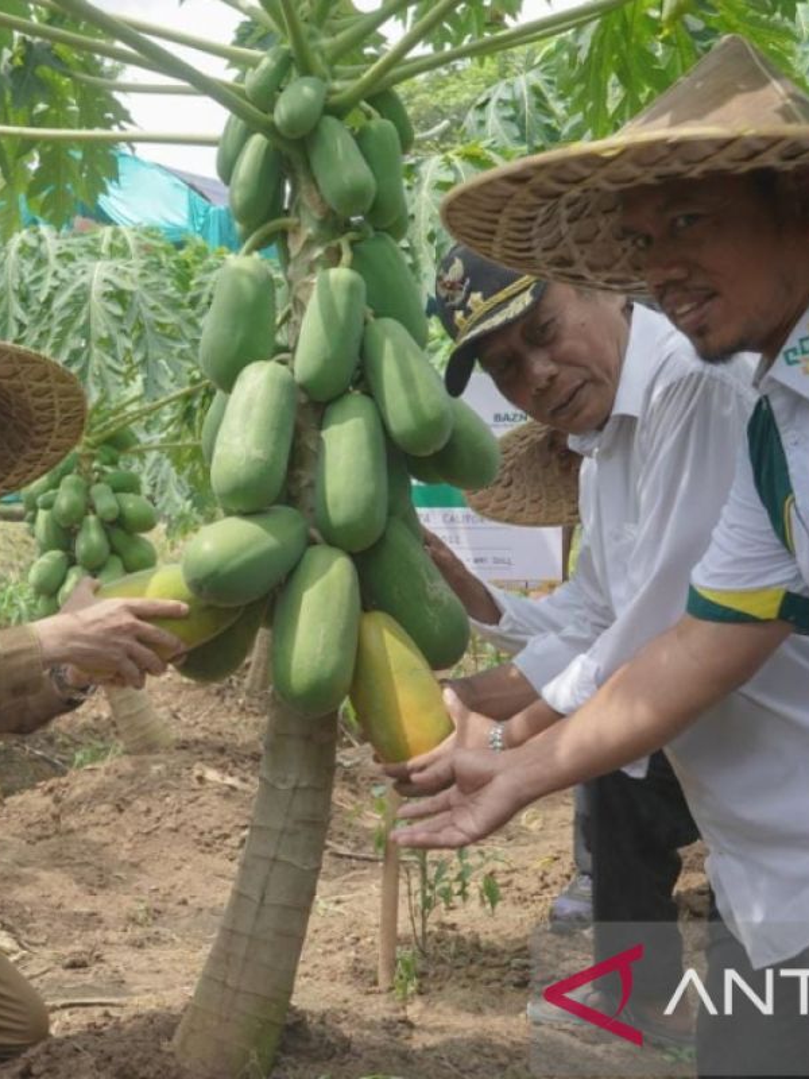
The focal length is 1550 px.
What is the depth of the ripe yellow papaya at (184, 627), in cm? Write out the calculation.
Opposite edges: (99, 591), (240, 612)
Actual span ≈ 26.5 cm
Span in pixels = √((240 - 99)² + (612 - 591)²) = 143 px
Distance from the camera = focal length × actual span / span in pixels = 1550 × 26.5 / 143 = 287.2 cm
